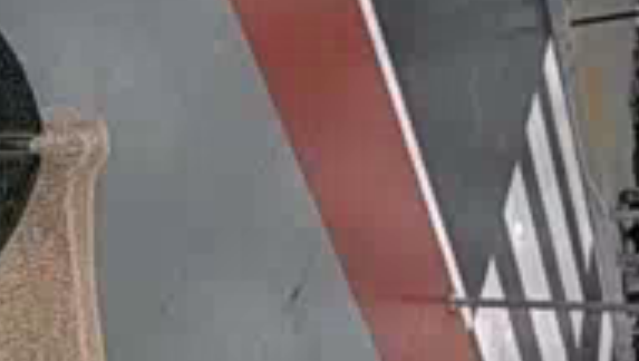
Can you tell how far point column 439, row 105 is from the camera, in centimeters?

372.1 cm.

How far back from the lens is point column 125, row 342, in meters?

1.644 m.

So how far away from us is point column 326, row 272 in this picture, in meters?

2.514 m.

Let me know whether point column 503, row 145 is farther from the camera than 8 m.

No.

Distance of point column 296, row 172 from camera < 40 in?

No.

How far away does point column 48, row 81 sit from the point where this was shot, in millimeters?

1489 mm.

